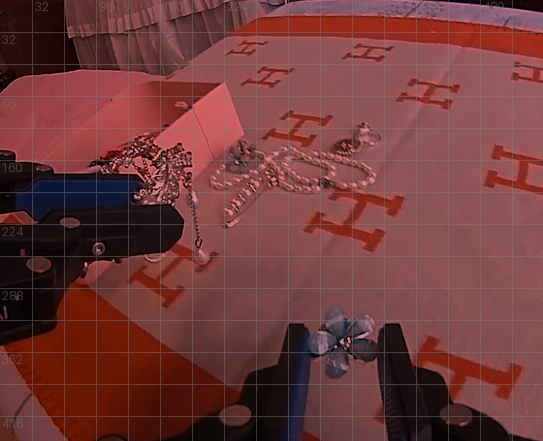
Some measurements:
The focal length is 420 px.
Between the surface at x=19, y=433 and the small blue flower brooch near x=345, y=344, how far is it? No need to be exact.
approximately 20 cm
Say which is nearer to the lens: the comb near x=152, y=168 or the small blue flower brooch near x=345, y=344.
the small blue flower brooch
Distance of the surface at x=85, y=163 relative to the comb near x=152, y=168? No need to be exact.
approximately 22 cm
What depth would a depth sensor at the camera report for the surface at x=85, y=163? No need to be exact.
approximately 36 cm
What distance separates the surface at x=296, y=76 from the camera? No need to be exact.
approximately 39 cm
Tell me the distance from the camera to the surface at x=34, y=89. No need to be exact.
approximately 131 cm
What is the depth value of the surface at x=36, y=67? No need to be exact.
approximately 274 cm
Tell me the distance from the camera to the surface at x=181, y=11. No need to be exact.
approximately 142 cm
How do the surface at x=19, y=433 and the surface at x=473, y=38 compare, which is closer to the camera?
the surface at x=19, y=433
